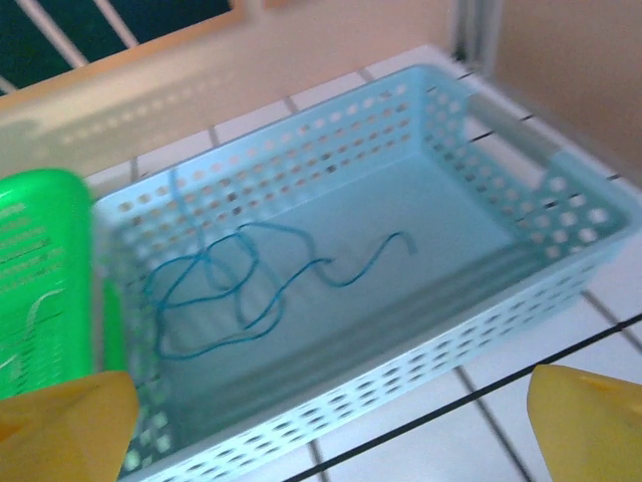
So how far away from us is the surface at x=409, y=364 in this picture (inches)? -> 7.8 inches.
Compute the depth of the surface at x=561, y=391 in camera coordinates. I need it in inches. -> 3.2 inches.
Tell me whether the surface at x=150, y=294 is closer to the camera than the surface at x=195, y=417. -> Nope.
